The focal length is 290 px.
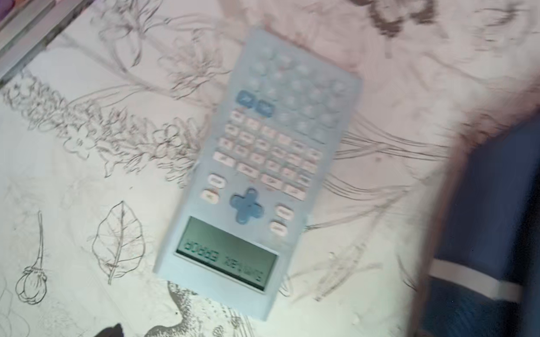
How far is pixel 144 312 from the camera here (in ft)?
0.609

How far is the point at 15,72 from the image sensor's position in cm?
18.9

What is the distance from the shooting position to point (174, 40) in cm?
19.9

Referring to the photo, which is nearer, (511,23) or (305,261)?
(305,261)

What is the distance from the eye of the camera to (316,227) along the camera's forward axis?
0.199m

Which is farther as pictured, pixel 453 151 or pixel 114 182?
pixel 453 151

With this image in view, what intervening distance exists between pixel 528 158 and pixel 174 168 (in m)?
0.224

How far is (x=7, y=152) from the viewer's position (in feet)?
0.605

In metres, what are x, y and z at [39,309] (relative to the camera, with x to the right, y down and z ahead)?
(-0.148, 0.084, 0.180)

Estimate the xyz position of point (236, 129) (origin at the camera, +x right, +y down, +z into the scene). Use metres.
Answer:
(-0.022, -0.023, 0.184)

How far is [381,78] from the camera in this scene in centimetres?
21.0

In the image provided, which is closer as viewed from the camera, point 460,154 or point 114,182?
point 114,182

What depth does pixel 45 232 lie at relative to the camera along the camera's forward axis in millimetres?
183

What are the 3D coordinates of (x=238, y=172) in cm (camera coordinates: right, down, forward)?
(-2.0, 0.3, 18.5)

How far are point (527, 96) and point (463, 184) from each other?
90 mm

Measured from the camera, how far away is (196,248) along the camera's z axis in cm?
18.1

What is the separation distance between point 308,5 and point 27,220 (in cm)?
22.9

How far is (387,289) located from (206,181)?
0.142 metres

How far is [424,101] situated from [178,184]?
0.181 metres

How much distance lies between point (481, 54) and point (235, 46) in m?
0.179

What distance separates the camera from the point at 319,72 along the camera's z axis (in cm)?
19.5
